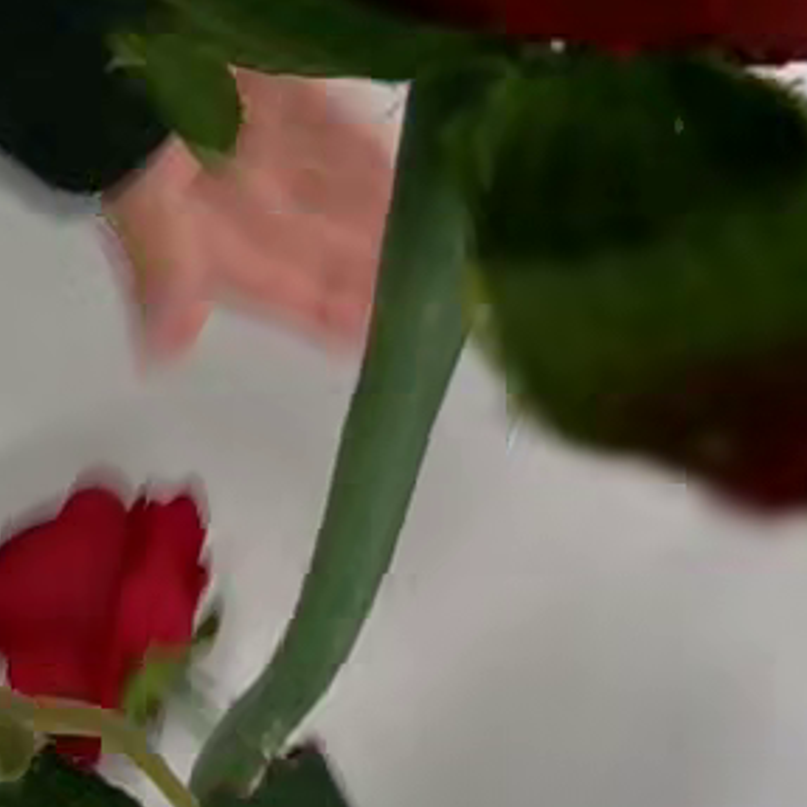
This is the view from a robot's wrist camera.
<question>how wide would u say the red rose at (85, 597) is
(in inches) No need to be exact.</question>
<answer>2 inches</answer>
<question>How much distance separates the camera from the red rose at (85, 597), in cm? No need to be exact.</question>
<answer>33 centimetres</answer>
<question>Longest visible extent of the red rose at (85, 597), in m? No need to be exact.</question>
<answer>0.08 metres</answer>
